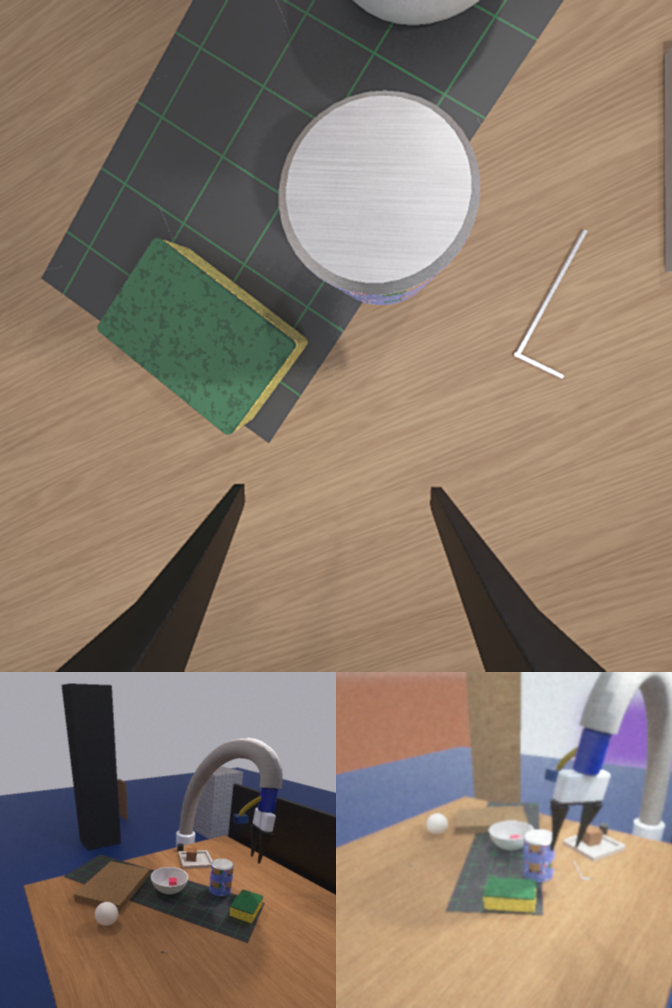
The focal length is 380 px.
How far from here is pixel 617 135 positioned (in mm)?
224

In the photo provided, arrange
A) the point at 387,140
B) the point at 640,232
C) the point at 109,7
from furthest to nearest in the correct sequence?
the point at 109,7
the point at 640,232
the point at 387,140

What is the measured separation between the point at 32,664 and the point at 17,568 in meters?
0.077

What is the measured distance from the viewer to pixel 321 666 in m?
0.264

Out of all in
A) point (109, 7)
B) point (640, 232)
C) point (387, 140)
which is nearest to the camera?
point (387, 140)

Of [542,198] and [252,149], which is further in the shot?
[252,149]

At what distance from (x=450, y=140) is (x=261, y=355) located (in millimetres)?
144

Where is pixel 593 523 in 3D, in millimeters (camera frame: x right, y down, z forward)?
(159, 116, 235)

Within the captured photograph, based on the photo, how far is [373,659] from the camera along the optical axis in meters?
0.259

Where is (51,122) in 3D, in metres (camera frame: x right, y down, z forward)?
(-0.205, -0.155, 0.275)

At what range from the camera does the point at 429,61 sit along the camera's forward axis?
0.236 metres

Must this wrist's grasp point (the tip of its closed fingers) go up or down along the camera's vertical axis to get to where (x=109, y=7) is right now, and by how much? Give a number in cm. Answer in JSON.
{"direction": "up", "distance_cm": 28.2}

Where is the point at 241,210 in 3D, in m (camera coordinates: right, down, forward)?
(-0.064, -0.085, 0.257)

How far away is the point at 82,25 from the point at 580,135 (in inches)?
13.45

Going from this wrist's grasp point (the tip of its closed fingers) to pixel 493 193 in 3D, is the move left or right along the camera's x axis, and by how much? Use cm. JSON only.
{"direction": "right", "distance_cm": 9.7}

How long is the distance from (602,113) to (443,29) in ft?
0.354

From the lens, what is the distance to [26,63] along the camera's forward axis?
0.906 feet

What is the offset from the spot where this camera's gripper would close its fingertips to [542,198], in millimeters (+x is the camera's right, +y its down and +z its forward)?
(125, -136, 104)

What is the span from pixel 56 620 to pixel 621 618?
0.398 meters

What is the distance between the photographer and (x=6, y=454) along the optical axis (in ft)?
0.960

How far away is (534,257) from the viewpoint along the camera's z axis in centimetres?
23.4

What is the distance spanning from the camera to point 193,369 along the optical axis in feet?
0.743

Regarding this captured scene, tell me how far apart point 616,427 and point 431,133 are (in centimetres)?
21.1

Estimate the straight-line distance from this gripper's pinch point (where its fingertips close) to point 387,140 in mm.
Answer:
124

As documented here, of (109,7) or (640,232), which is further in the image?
(109,7)

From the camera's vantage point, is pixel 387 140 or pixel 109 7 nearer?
pixel 387 140

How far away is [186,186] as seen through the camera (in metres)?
0.262
